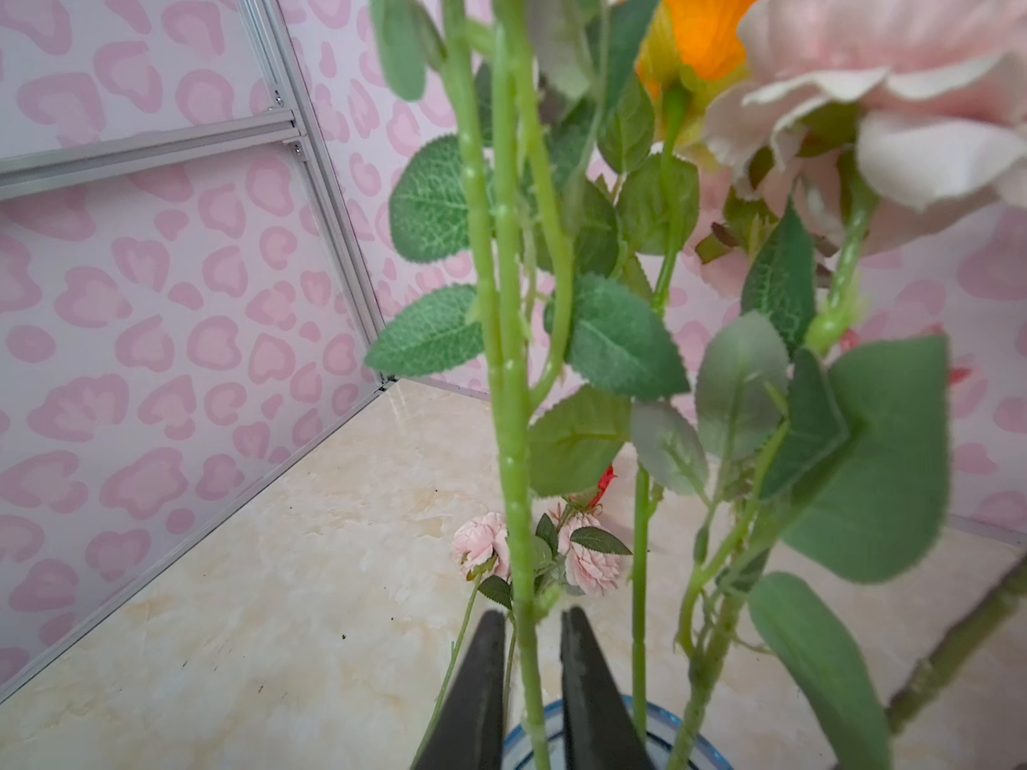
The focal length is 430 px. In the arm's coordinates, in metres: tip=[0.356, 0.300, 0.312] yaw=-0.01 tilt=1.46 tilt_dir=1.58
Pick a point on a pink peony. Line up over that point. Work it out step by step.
Pink peony: at (479, 541)
Where the gripper would land: (524, 633)
Error right in the picture ≈ -0.081 m
Error up in the picture ≈ 0.227 m
Picture right, in the arm's axes = (cos(yaw), sin(yaw)) = (cos(-0.01), sin(-0.01)) = (1.000, -0.010)
Picture up, in the arm's axes = (-sin(yaw), cos(yaw)) = (0.010, 1.000)
Move = error right × picture right + error up × picture up = -0.081 × (1.000, -0.010) + 0.227 × (0.010, 1.000) = (-0.079, 0.228) m
Goal = tip + move = (0.356, 0.300) + (-0.079, 0.228) = (0.277, 0.528) m
Distance to move = √((-0.079)² + 0.228²) = 0.241 m
Lined up already (within 0.02 m)? 0.241 ≥ 0.02, so no
